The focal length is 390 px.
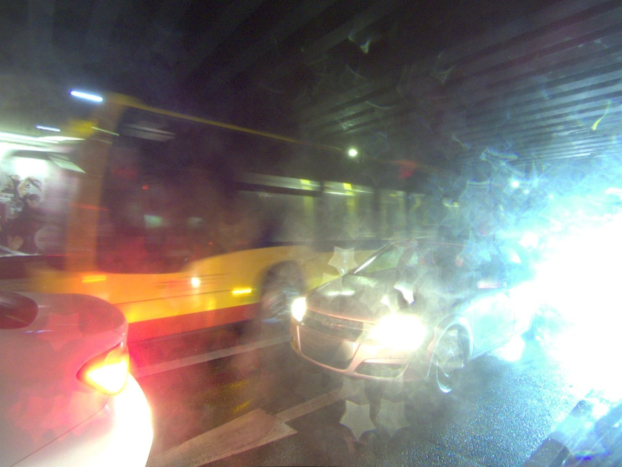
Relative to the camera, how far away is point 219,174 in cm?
495

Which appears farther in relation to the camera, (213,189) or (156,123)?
(213,189)

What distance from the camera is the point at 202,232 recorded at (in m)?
4.71

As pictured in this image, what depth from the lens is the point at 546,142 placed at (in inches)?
686

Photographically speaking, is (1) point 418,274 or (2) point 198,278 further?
(1) point 418,274

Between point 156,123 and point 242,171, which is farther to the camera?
point 242,171

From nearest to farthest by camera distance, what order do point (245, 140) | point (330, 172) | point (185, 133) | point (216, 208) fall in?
point (185, 133)
point (216, 208)
point (245, 140)
point (330, 172)

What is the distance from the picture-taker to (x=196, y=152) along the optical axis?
4.63 meters

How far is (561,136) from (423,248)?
49.6 ft

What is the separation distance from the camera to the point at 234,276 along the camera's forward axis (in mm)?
5055

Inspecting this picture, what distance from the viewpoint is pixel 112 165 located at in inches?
156

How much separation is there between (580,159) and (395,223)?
16049 millimetres

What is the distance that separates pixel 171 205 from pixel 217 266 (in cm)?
100

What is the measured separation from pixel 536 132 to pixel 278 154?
47.5 feet

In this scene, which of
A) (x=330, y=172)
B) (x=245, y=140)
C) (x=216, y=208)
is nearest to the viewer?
(x=216, y=208)

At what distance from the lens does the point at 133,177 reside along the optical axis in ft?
12.8

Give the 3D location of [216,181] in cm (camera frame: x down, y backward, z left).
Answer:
(-65, -501, 124)

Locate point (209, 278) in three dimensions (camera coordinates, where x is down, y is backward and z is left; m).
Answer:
(0.54, -4.76, 1.27)

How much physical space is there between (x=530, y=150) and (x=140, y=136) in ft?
64.5

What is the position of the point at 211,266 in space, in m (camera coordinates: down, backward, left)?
(0.40, -4.78, 1.25)

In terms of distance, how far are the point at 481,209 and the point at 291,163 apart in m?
7.17

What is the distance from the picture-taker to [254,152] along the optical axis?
5.29 meters

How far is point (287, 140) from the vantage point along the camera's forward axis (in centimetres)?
570
